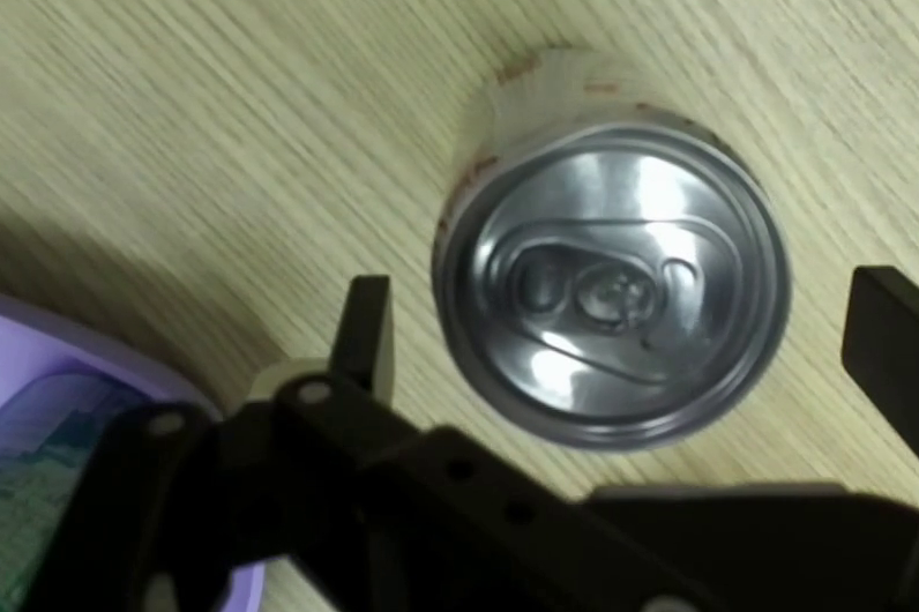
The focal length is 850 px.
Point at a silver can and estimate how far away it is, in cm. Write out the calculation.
Pixel: (615, 277)
Endpoints: (486, 400), (707, 130)
Size in pixels = √((707 - 486)² + (400 - 130)²) = 349 px
Real size ≈ 5.5 cm
Distance = focal length × real size / size in pixels = 850 × 5.5 / 349 = 13.4 cm
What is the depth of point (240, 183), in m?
0.236
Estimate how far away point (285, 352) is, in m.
0.250
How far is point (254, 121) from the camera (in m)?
0.231
